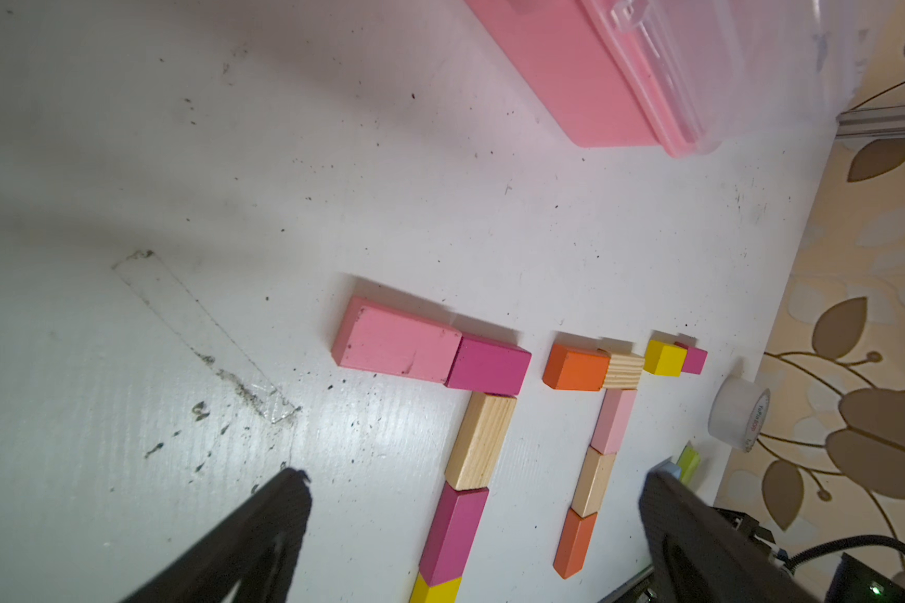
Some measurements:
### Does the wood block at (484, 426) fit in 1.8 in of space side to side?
Yes

